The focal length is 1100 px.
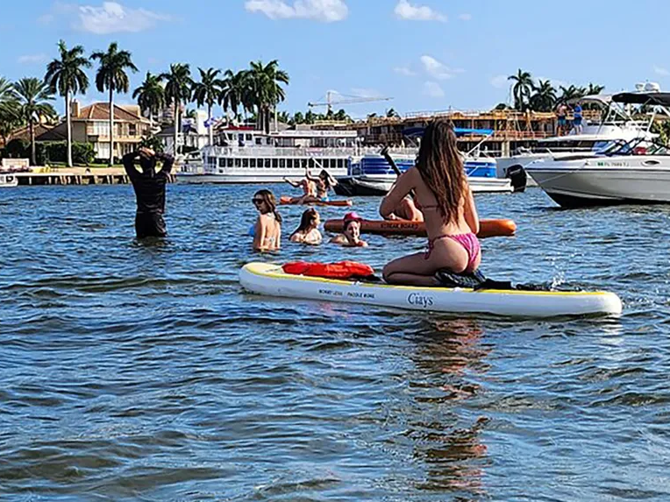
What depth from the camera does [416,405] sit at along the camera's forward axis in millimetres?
6396

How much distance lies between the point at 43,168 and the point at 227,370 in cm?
7552

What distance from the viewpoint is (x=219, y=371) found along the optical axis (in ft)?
24.5

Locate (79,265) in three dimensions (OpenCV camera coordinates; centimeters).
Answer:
(-340, 20, 1472)

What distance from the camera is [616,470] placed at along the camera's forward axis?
5137 mm

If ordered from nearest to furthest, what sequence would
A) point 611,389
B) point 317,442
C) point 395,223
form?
point 317,442 → point 611,389 → point 395,223

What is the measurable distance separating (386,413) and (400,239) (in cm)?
1267

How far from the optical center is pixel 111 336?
29.5 ft

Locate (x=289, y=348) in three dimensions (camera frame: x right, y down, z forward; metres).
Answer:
(-0.34, 0.73, 8.26)

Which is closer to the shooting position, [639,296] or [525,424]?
[525,424]

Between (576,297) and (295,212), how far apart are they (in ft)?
74.6

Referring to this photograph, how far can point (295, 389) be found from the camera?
690 cm

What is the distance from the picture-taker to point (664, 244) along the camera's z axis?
17066 mm

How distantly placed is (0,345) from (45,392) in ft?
6.37

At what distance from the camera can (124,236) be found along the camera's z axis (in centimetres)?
2029

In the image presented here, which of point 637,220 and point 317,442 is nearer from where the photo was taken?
point 317,442

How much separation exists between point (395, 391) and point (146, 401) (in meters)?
1.50

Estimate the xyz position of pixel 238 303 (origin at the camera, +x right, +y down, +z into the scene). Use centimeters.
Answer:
(-93, 51, 1066)

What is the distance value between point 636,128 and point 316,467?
41.9 m

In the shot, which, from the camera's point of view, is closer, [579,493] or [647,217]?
[579,493]

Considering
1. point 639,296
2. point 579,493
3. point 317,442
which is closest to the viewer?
point 579,493

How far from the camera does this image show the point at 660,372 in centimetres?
723

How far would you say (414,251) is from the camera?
17.1m
